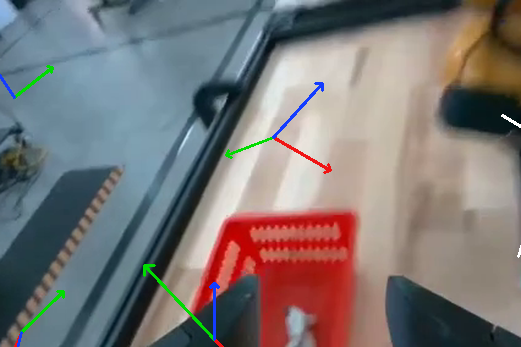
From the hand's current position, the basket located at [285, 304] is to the left.
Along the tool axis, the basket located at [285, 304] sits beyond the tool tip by 184 mm.
